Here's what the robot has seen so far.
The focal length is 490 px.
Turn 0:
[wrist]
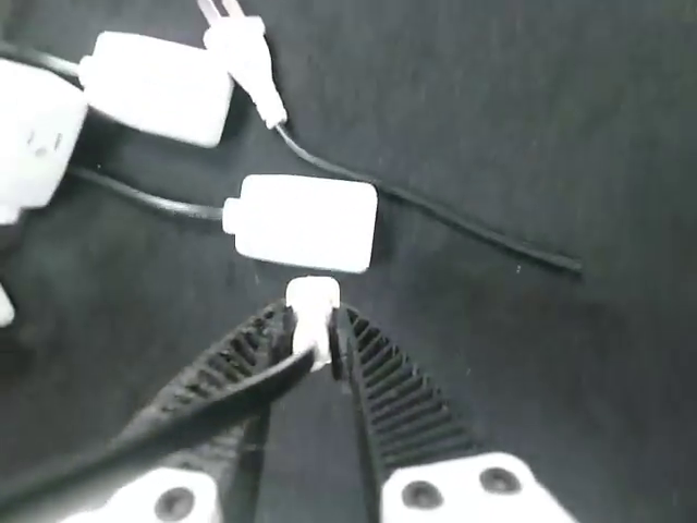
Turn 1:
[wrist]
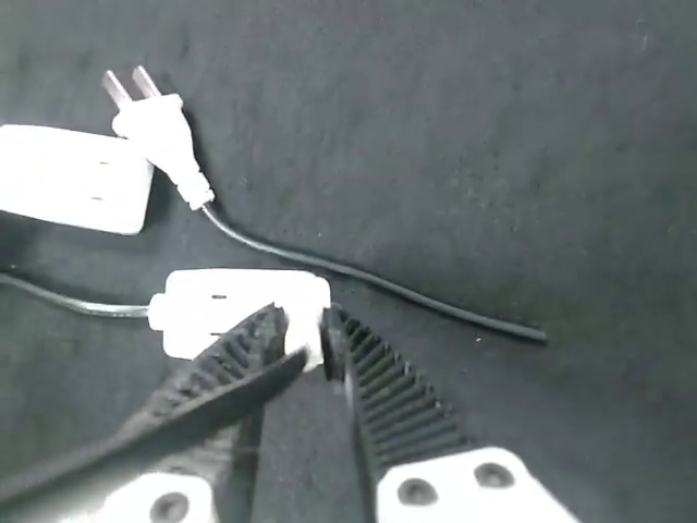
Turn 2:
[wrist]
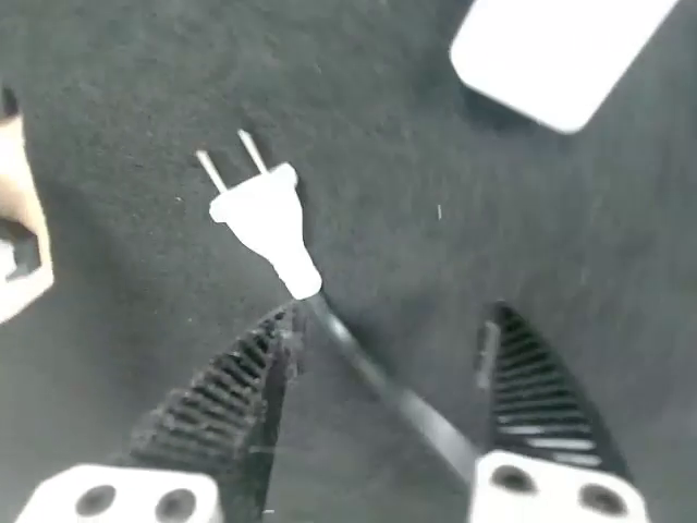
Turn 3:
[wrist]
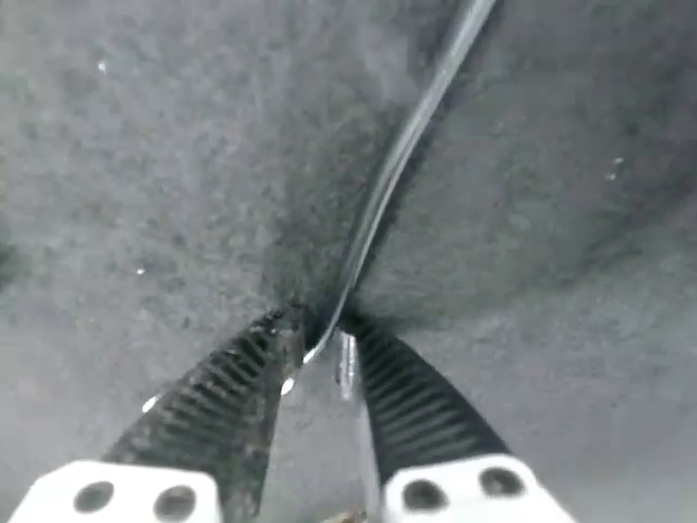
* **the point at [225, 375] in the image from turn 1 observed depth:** 101 millimetres
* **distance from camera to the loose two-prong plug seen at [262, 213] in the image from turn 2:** 148 millimetres
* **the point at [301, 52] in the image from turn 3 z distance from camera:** 76 millimetres
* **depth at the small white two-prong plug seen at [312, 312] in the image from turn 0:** 131 millimetres
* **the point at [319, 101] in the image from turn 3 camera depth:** 81 millimetres
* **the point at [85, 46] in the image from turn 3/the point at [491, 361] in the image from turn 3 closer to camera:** The point at [85, 46] in the image from turn 3
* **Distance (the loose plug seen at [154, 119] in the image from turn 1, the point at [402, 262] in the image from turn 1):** 102 millimetres
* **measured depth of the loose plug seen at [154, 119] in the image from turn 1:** 175 millimetres
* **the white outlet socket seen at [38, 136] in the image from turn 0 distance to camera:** 178 millimetres
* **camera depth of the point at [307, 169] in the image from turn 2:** 142 millimetres
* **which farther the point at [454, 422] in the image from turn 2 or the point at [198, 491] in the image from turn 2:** The point at [454, 422] in the image from turn 2
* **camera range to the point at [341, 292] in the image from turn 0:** 196 millimetres
